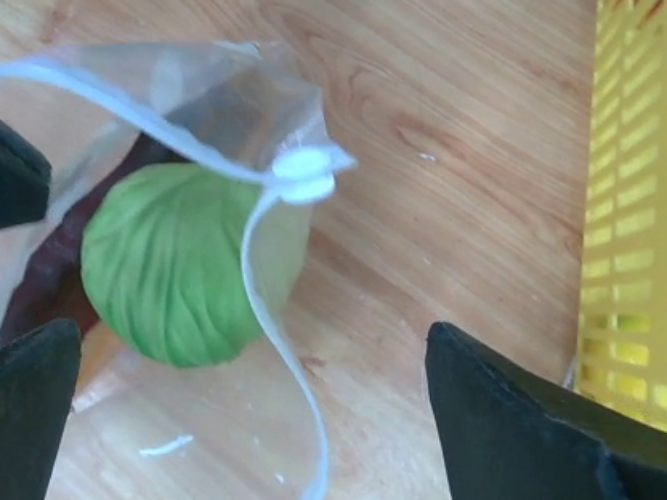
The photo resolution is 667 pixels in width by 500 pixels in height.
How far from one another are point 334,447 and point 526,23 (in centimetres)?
29.6

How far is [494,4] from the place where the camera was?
41.7cm

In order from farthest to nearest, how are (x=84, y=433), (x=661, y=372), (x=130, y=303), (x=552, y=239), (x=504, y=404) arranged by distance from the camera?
(x=552, y=239) → (x=84, y=433) → (x=661, y=372) → (x=130, y=303) → (x=504, y=404)

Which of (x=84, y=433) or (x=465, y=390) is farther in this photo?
(x=84, y=433)

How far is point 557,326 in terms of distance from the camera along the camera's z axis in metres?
0.389

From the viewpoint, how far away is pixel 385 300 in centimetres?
38.8

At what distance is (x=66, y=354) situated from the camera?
135 mm

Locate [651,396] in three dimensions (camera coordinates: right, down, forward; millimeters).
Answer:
(132, 61, 271)

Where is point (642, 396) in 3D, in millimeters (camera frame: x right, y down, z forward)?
(133, 64, 280)

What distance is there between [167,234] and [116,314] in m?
0.038

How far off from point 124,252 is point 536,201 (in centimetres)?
26.7

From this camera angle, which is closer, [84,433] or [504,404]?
[504,404]

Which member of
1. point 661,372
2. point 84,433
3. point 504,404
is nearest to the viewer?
point 504,404

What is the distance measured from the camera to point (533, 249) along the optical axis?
39.6 cm

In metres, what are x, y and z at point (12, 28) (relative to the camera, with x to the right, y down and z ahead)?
(-0.218, -0.151, 0.405)

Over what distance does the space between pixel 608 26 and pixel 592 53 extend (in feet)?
0.128

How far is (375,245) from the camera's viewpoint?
392mm

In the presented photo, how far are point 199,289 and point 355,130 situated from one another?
7.91 inches

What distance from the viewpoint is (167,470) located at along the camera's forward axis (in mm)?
368

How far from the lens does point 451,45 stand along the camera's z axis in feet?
1.353

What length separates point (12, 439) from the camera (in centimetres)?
10.6

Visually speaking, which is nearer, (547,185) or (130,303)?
(130,303)

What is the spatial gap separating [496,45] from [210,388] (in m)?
0.284
